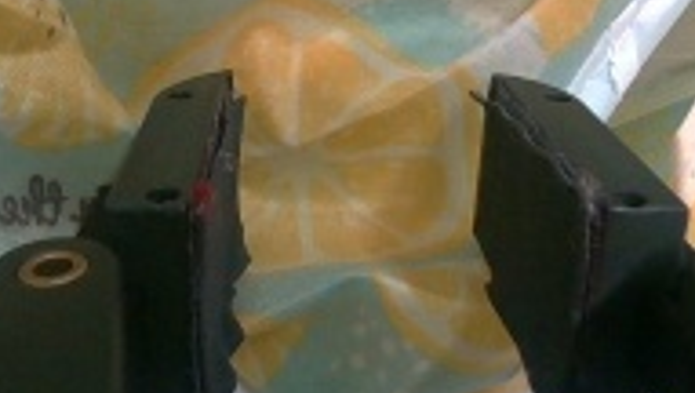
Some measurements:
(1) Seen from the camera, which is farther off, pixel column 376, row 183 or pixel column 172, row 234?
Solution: pixel column 376, row 183
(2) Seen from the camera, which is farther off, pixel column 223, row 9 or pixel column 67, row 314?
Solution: pixel column 223, row 9
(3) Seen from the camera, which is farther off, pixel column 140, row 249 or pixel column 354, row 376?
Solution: pixel column 354, row 376
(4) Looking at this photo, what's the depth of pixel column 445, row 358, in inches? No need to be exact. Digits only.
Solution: 4
